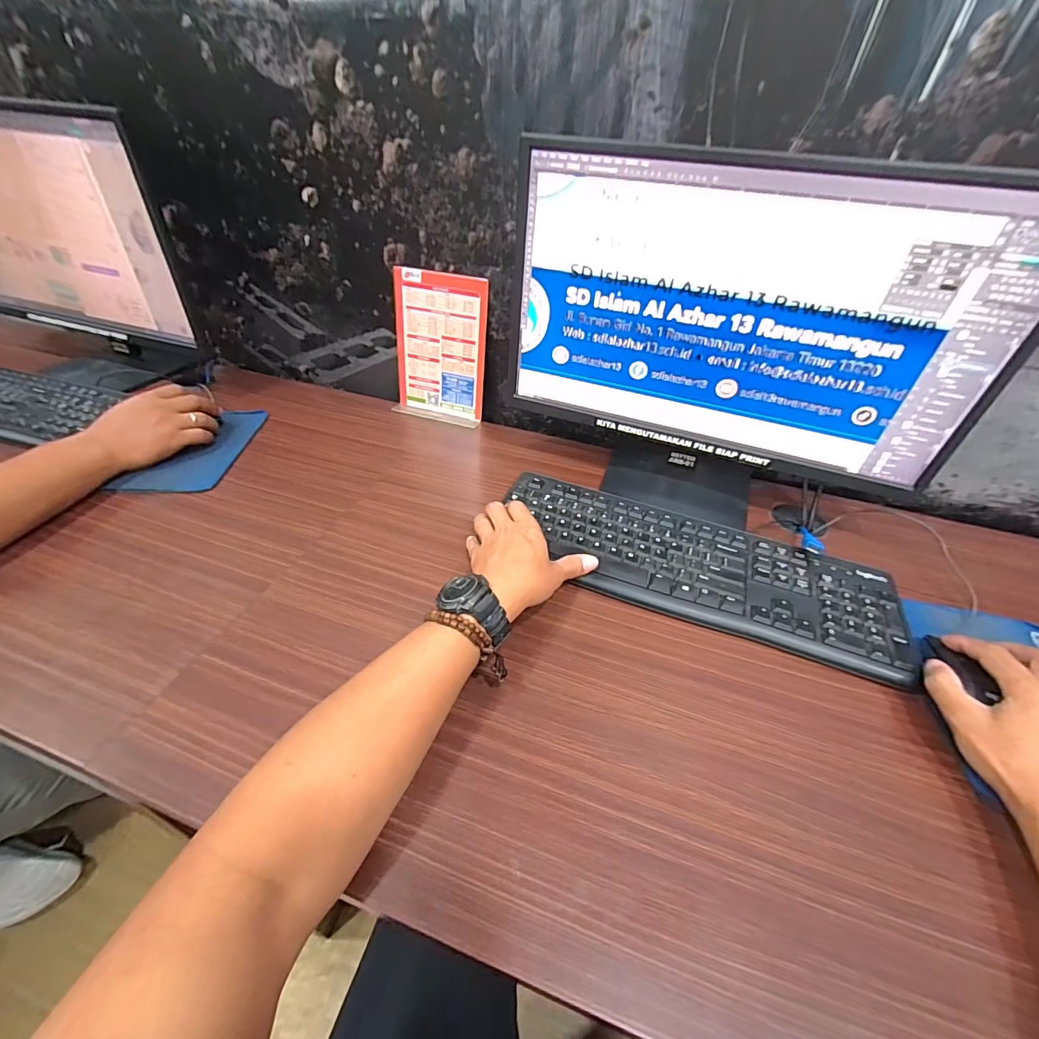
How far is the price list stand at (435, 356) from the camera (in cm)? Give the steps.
Edge pixels: (441, 272), (433, 418)
Real size ≈ 22.9 cm
Size in the image = √((441 − 433)² + (418 − 272)²) = 146 px
Focal length ≈ 440 px
Depth = focal length × real size ÷ size in the image = 440 × 22.9 ÷ 146 = 69.0 cm
